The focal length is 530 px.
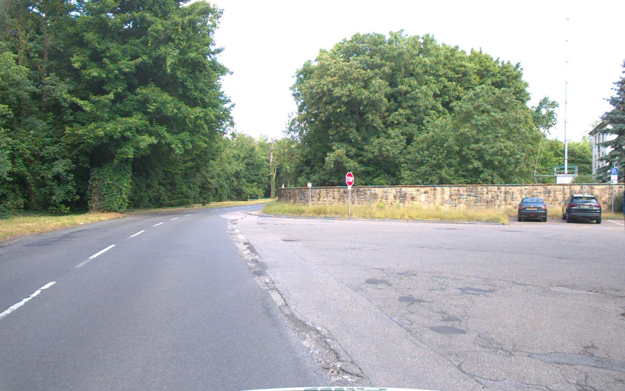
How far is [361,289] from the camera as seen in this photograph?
8426mm

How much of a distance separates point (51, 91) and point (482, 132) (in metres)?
36.8

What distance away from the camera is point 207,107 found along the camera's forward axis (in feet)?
123

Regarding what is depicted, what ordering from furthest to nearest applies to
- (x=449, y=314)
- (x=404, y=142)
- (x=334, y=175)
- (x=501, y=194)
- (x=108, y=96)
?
(x=334, y=175) → (x=404, y=142) → (x=501, y=194) → (x=108, y=96) → (x=449, y=314)

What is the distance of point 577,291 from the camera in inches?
363

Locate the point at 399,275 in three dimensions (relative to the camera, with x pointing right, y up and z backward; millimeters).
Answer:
(1547, -1484, -9865)

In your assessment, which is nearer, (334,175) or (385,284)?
(385,284)

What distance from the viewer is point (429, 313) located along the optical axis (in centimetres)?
700

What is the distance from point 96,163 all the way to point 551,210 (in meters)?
31.1

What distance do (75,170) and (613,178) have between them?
35865 millimetres

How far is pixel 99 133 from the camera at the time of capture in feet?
99.9

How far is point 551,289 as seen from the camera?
30.4 ft

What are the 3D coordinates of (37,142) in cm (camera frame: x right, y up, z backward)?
(-1629, 273, -3055)

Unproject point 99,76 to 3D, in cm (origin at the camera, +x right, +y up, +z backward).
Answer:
(-1292, 653, -3114)

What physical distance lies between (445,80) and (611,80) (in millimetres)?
22310

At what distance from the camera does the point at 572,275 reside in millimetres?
10775

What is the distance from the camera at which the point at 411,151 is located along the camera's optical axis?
51.4 m

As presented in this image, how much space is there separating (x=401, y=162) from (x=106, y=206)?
32596 millimetres

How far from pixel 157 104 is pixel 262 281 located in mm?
26596

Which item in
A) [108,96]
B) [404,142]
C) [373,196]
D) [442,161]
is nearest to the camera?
[108,96]

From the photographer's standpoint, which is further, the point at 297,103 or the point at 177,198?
the point at 297,103

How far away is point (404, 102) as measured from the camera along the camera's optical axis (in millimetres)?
60501

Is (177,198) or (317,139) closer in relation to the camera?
(177,198)
